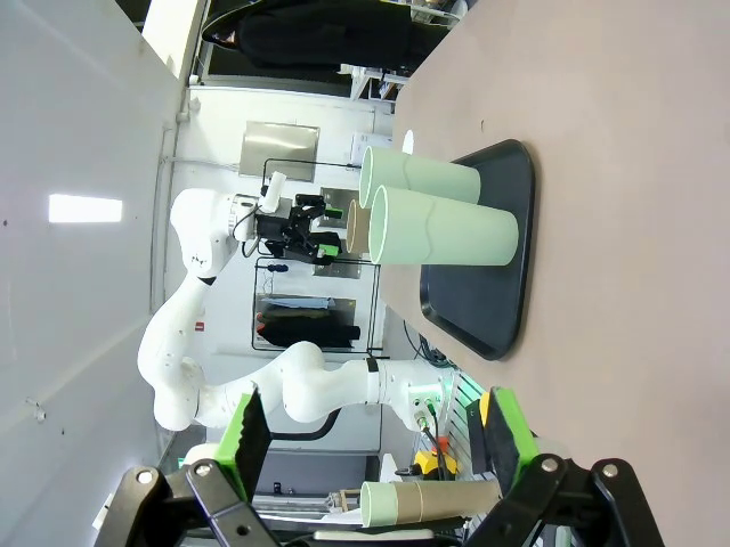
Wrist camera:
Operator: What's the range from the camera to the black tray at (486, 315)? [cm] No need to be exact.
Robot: The camera is 51 centimeters from the black tray at (486, 315).
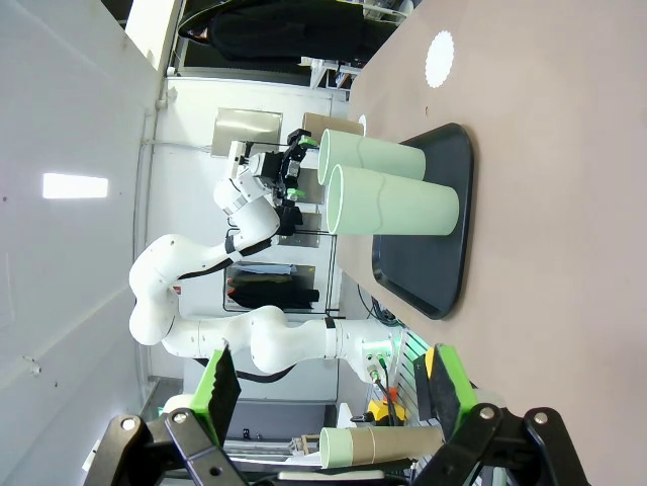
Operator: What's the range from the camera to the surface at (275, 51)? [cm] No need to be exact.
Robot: The camera is 220 centimeters from the surface at (275, 51).
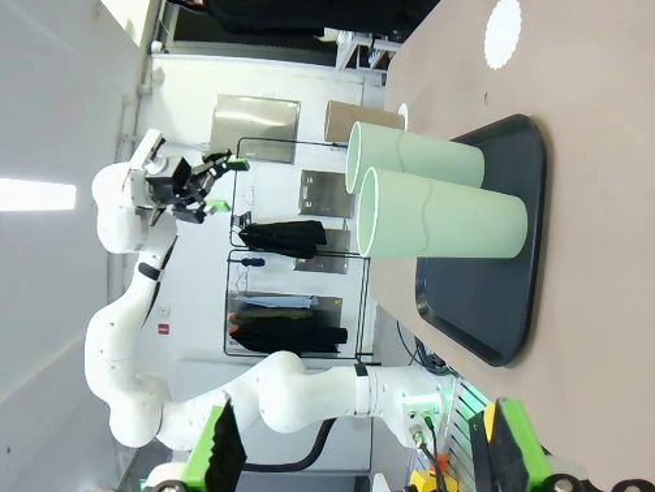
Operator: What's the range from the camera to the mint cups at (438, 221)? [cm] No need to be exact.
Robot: The camera is 42 centimeters from the mint cups at (438, 221).
